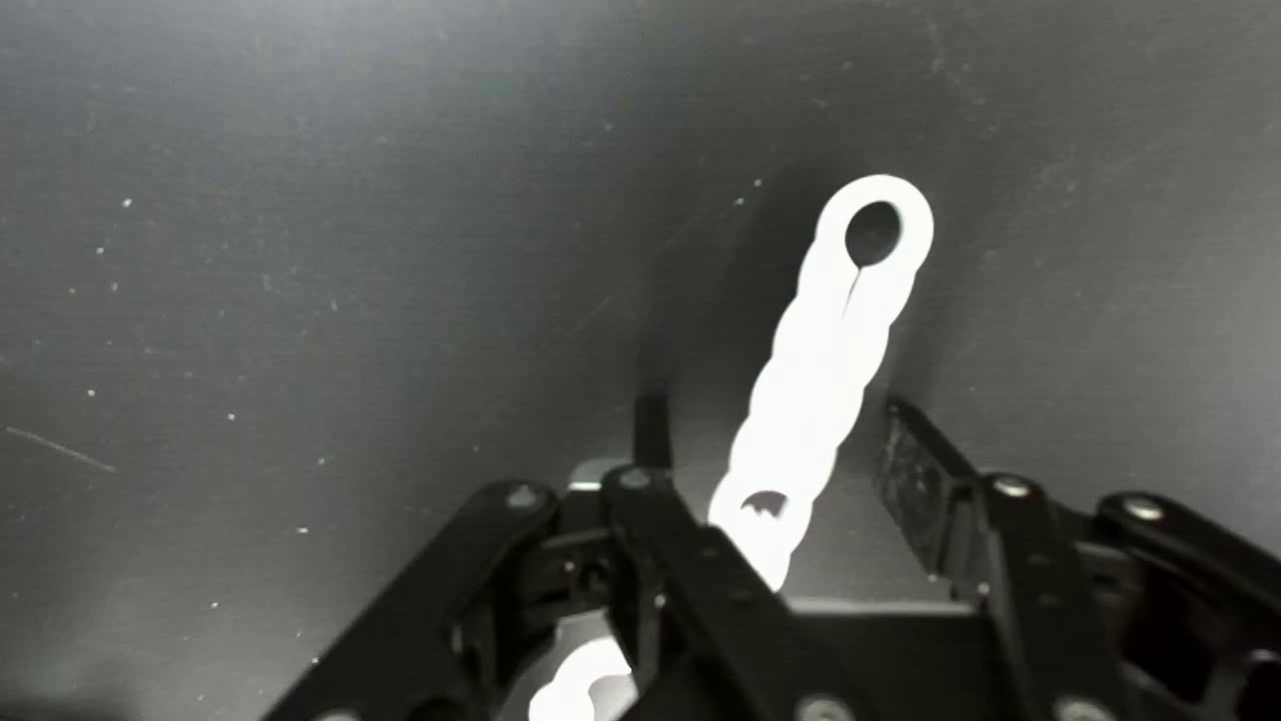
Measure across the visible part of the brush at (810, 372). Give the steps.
Physical size ≈ 2.3 cm
Opposite edges: (770, 355), (863, 395)
Size in the image = √((863 - 770)² + (395 - 355)²) = 101 px
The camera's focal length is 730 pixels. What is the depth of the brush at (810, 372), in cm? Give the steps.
Distance = focal length × physical size / size in the image = 730 × 2.3 / 101 = 16.6 cm
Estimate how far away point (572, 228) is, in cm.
15.7
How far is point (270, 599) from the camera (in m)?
0.200
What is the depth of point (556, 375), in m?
0.171
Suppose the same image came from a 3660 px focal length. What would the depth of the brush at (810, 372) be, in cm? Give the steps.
Distance = focal length × physical size / size in the image = 3660 × 2.3 / 101 = 83.3 cm
